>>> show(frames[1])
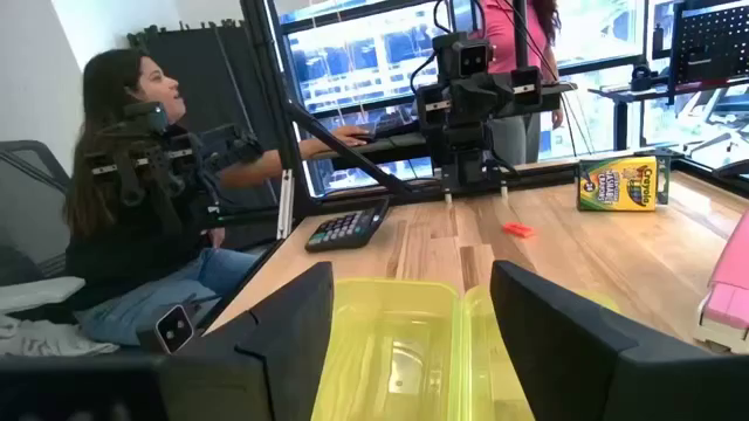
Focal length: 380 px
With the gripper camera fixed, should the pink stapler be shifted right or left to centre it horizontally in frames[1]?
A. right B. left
B
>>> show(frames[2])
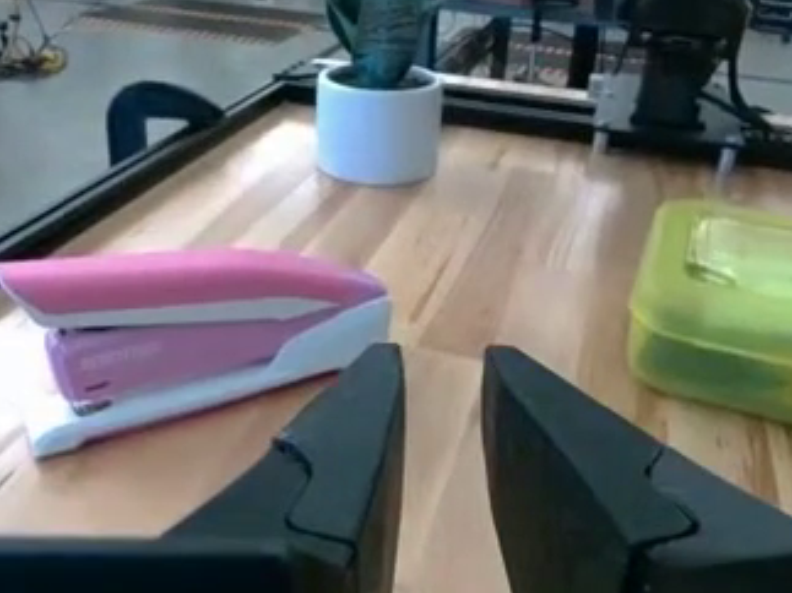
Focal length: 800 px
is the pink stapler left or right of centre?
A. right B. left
B
